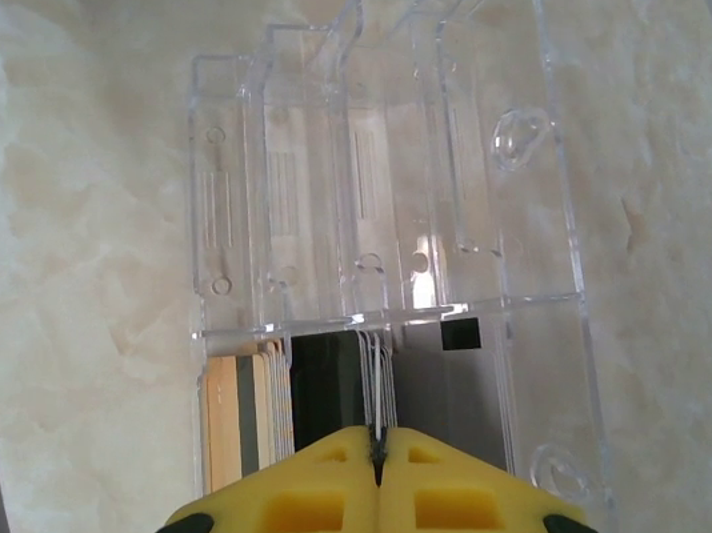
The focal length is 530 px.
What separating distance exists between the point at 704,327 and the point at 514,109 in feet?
0.489

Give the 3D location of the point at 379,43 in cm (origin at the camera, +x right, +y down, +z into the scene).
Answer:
(1.1, -10.4, 24.2)

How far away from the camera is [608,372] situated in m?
0.243

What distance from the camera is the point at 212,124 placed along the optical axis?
217 mm

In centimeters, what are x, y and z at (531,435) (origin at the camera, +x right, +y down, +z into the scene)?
(7.8, 7.5, 22.9)

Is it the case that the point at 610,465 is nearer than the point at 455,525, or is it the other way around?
the point at 455,525

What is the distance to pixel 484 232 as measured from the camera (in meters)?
0.240

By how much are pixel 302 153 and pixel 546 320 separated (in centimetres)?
13.4

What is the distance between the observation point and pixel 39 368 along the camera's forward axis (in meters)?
0.189

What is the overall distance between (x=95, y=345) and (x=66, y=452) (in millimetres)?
37

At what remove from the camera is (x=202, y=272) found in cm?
20.7

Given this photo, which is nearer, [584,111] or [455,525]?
[455,525]

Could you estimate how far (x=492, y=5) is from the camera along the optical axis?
0.858 feet

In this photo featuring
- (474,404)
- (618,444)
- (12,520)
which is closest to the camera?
(474,404)

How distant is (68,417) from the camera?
18.8 cm

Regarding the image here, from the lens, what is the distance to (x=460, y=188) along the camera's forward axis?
0.240m

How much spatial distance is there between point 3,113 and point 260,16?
4.29 inches

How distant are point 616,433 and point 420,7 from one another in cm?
22.3

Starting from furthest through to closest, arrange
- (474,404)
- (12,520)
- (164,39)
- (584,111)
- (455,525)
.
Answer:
(584,111)
(164,39)
(12,520)
(474,404)
(455,525)

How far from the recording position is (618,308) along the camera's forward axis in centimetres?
25.0

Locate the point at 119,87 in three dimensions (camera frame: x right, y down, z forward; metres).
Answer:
(-0.094, -0.072, 0.211)

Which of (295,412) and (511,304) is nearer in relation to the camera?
(295,412)
